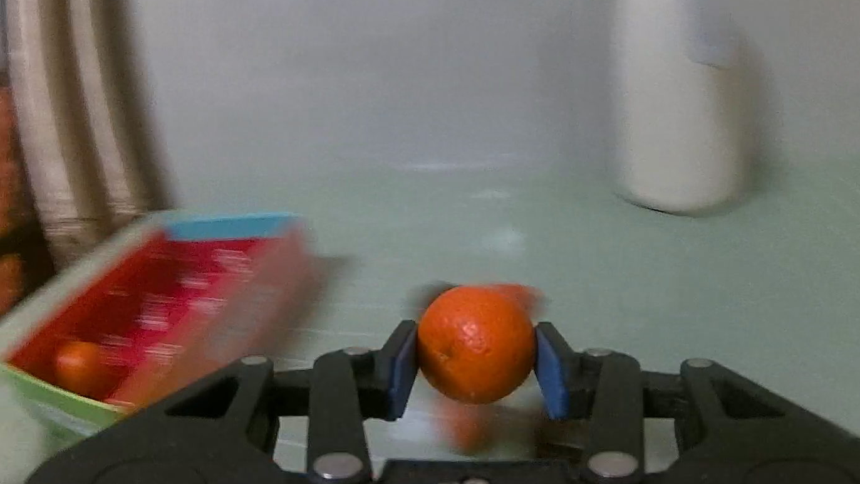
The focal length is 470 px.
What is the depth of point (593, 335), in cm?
26.7
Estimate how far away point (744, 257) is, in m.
0.311
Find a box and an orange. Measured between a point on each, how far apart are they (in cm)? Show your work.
Box: at (152, 320), depth ≈ 32.6 cm
Orange: at (473, 354), depth ≈ 11.9 cm
Gap across the image ≈ 28.5 cm
Depth gap = 32.6 − 11.9 = 20.7 cm
Distance = √(gap across the image² + depth gap²) = √(28.5² + 20.7²) = 35.2 cm
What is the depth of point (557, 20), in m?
0.476
